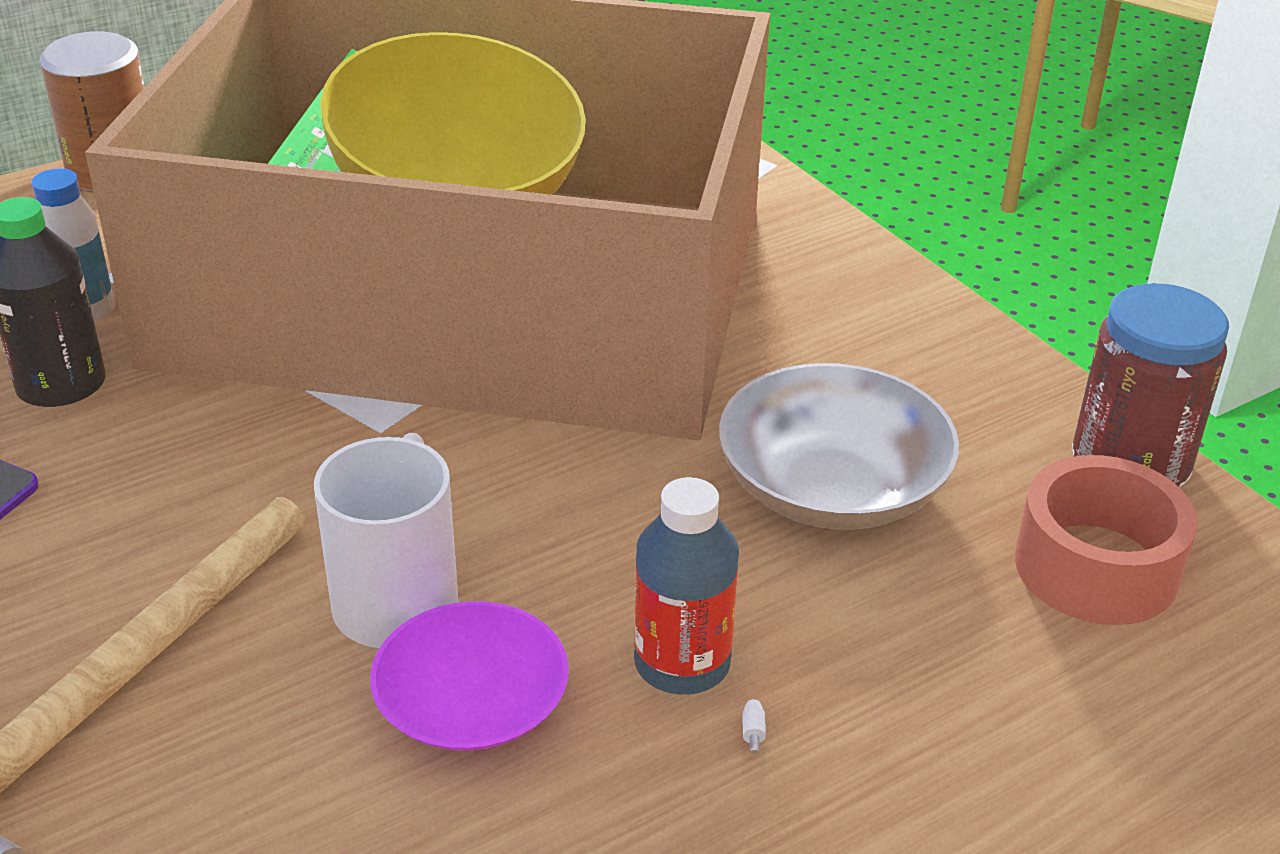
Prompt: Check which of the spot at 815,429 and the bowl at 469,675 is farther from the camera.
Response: The spot at 815,429

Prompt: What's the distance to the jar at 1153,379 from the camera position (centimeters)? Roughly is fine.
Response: Approximately 99 cm

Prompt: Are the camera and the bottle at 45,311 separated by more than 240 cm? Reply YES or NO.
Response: NO

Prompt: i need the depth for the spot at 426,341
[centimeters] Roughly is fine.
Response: Approximately 107 cm

